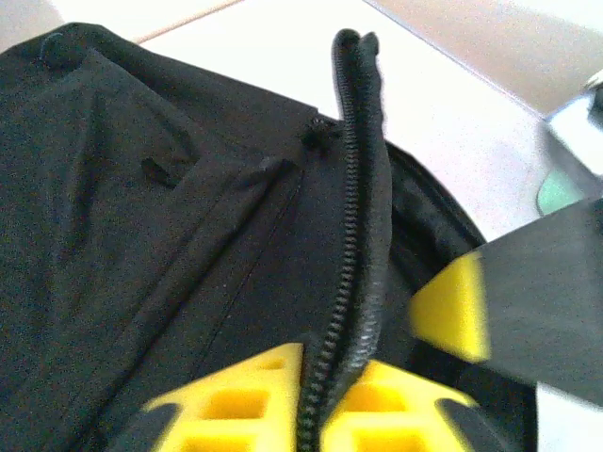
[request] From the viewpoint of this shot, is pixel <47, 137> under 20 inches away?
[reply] Yes
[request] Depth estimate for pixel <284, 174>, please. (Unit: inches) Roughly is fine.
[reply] It's about 11 inches away.
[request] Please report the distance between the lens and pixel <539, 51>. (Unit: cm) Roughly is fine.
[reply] It's roughly 47 centimetres from the lens.
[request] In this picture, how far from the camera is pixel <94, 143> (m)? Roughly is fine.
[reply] Depth: 0.25 metres.
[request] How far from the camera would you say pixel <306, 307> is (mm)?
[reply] Roughly 244 millimetres.
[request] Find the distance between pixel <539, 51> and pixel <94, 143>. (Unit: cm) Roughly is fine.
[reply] I get 53 centimetres.
